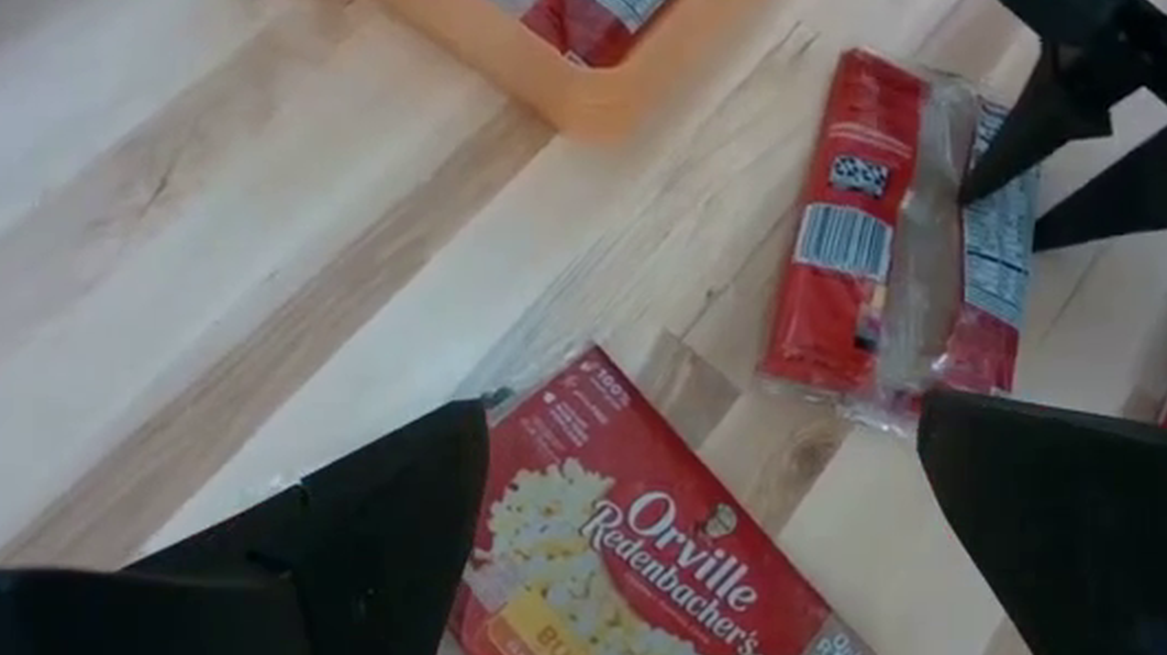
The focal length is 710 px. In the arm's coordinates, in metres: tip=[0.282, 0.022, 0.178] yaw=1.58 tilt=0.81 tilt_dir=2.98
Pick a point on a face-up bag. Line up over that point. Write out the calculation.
Face-up bag: pixel (653, 574)
Spot straight below the gripper: (585, 554)
Gap right in the picture ≈ 0.026 m
Gap up in the picture ≈ -0.007 m
Picture right, in the arm's axes = (cos(yaw), sin(yaw)) = (cos(1.58), sin(1.58)) = (-0.009, 1.000)
Picture up, in the arm's axes = (-sin(yaw), cos(yaw)) = (-1.000, -0.009)
Move = gap right × picture right + gap up × picture up = 0.026 × (-0.009, 1.000) + (-0.007) × (-1.000, -0.009) = (0.007, 0.026) m
Goal = tip + move = (0.282, 0.022) + (0.007, 0.026) = (0.289, 0.048) m
Distance to move = √(0.007² + 0.026²) = 0.027 m
Already lined up (within 0.02 m)? 0.027 ≥ 0.02, so no
